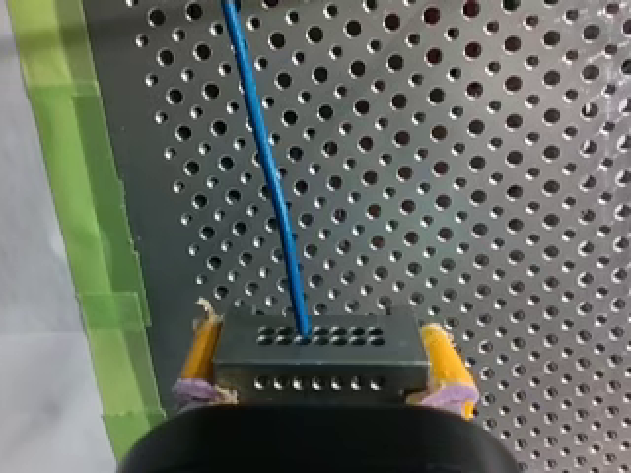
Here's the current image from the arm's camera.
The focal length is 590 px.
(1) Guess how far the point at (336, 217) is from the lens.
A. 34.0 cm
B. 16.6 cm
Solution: A
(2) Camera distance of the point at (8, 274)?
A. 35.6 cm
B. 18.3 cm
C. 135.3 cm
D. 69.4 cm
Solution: A
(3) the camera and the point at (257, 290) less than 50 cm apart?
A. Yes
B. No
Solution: A
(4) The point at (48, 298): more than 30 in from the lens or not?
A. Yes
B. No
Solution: B
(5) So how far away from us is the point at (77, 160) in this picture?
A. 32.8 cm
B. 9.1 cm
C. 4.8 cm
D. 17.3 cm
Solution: A
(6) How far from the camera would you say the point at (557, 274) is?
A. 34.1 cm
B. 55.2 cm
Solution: A
